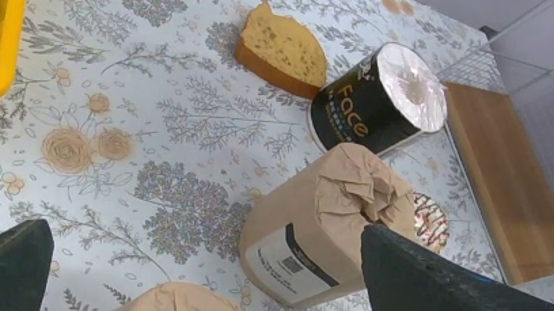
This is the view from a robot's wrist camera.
object width the brown bread slice: 10.8 cm
the brown bread slice located at x=283, y=49 distance from the dark-labelled roll located at x=376, y=99: 12.0 cm
